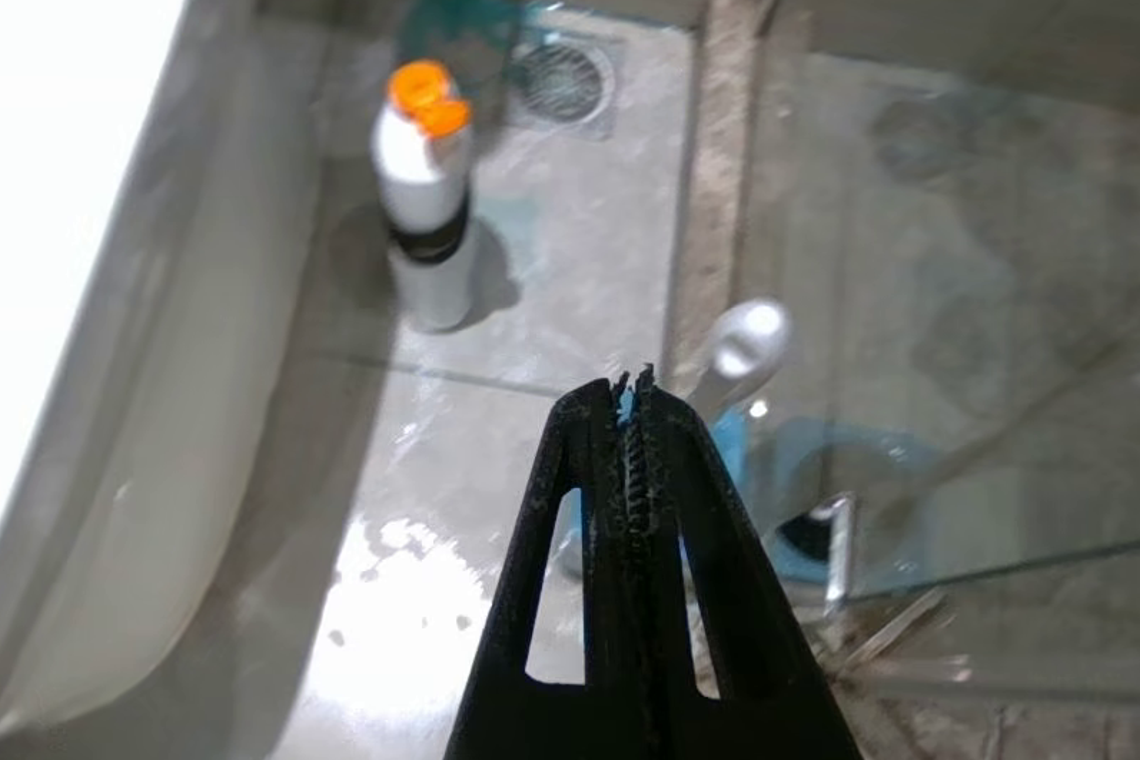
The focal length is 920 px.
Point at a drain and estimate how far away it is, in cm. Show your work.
Pixel: (559, 72)
Edge pixels: (517, 83), (607, 83)
Apparent span = 607 - 517 = 90 px
Physical span ≈ 8.1 cm
Depth = focal length * physical span / apparent span = 920 * 8.1 / 90 = 82.8 cm
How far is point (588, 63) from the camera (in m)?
0.824
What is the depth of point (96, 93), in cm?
33.4
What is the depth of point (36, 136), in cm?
33.0
